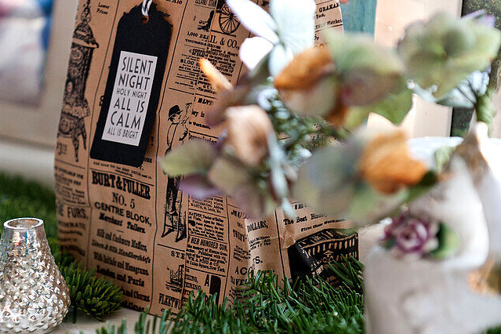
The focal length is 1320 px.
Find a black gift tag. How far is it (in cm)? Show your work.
Position in the image: (132, 88)
Edges: (116, 162), (152, 3)
Size in pixels = √((152 - 116)² + (162 - 3)²) = 163 px
True size ≈ 9.3 cm
Distance from the camera = focal length · true size / size in pixels = 1320 · 9.3 / 163 = 75.3 cm
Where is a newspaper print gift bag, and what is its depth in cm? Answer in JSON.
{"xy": [166, 77], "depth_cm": 74.1}
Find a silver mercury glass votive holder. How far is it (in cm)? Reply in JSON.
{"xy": [23, 284], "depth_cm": 70.5}
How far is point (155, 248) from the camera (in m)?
0.747
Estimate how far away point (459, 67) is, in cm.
58.6
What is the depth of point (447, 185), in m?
0.589
